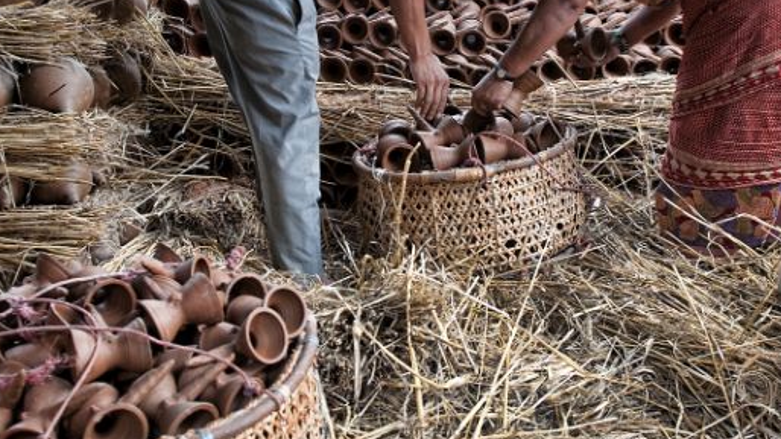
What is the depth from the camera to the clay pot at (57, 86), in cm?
311.1
